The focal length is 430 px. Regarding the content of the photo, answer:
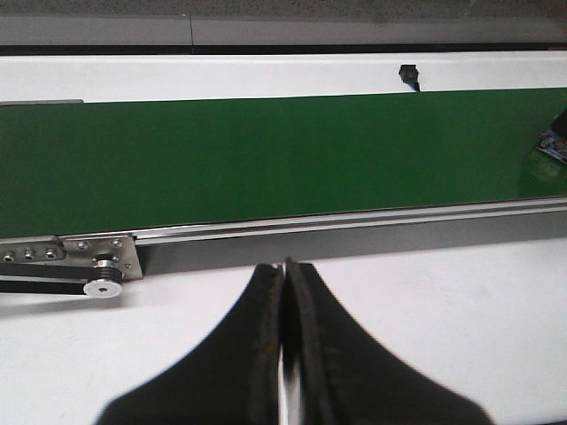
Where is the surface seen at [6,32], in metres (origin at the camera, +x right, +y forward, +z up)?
(-0.343, 0.540, 0.199)

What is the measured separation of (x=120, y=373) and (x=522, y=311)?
343 millimetres

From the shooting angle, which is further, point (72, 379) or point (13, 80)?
point (13, 80)

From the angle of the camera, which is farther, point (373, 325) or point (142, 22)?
point (142, 22)

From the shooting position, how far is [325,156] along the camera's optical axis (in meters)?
0.40

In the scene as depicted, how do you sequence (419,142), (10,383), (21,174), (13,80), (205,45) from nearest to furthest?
(10,383) → (21,174) → (419,142) → (13,80) → (205,45)

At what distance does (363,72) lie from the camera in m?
0.60

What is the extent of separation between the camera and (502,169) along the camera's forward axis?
0.40m

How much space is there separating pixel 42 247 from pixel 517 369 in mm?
384

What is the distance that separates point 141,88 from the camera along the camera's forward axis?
0.54 meters

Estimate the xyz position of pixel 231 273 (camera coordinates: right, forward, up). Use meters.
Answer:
(-0.047, 0.392, -0.073)

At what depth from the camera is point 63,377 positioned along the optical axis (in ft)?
1.07

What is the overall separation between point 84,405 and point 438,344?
27.9 cm

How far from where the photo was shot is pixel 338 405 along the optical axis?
0.06 metres

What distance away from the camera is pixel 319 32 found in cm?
59.8

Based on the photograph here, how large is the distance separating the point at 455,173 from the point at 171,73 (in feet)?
1.21

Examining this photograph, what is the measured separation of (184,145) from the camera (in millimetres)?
390

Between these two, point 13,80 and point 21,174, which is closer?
point 21,174

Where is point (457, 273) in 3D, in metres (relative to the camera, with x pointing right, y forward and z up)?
(0.163, 0.411, -0.076)

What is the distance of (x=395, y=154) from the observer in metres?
0.40

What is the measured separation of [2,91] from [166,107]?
0.24 metres

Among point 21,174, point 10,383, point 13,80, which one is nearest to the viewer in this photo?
point 10,383

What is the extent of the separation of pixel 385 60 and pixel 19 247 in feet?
1.67
